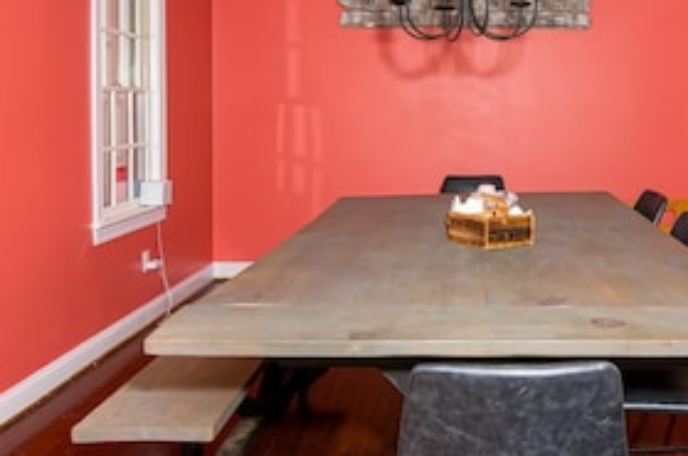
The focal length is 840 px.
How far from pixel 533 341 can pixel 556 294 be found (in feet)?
1.23

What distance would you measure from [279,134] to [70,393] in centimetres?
246

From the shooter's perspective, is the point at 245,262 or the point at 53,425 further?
the point at 245,262

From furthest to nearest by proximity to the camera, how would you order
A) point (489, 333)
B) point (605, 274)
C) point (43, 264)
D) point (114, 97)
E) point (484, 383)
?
point (114, 97)
point (43, 264)
point (605, 274)
point (489, 333)
point (484, 383)

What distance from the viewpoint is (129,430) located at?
232 centimetres

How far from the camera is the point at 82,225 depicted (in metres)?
4.07

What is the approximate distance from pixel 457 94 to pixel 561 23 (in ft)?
2.76

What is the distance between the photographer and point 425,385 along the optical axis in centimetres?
149

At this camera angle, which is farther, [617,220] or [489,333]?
[617,220]

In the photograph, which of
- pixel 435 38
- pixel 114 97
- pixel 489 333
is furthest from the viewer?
pixel 435 38

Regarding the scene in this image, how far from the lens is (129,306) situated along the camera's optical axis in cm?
465

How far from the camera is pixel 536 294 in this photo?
205 cm

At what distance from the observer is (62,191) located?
3.88 m

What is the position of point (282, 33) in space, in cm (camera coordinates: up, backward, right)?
(131, -568, -40)

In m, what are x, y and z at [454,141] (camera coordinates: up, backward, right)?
(0.58, -5.61, 0.75)

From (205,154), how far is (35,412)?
2.45 m

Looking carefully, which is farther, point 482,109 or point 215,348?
point 482,109

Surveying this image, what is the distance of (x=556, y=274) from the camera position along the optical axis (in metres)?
2.26

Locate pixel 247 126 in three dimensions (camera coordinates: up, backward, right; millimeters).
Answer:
(694, -5826, -627)

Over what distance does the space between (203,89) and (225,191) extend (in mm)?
710

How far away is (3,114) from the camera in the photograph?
11.2ft

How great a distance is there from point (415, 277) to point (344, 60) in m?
3.56

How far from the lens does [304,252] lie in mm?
2742
